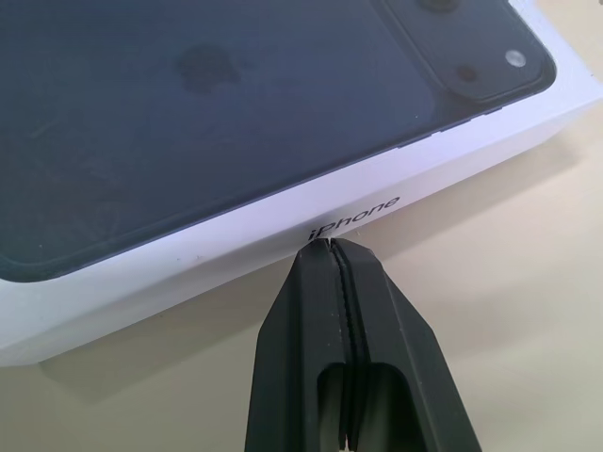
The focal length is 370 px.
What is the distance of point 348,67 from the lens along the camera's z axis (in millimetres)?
94

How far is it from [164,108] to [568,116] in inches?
4.40

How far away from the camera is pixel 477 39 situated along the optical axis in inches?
4.14

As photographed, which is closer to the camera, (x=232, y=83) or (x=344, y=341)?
(x=344, y=341)

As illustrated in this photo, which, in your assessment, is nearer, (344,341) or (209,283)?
(344,341)

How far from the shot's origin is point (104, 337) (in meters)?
0.099

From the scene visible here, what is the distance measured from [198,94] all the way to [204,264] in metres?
0.040

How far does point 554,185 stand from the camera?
0.442 ft

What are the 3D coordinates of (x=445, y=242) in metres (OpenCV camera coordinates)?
(0.049, 0.005, 0.122)

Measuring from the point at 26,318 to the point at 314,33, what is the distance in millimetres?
92

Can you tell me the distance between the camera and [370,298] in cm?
6.9

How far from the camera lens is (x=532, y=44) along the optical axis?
0.108 meters

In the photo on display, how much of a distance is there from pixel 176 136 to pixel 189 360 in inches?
2.26

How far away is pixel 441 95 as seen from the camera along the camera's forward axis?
0.098 m

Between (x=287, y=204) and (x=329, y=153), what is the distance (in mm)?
16

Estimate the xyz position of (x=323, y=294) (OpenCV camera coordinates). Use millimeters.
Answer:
(5, 13, 71)

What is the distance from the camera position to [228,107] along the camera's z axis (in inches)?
3.42

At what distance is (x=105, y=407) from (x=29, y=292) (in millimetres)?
40

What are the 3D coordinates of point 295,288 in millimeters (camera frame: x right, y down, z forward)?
(0, 12, 74)

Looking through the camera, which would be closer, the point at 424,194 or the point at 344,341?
the point at 344,341

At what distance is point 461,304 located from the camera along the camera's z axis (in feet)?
0.369
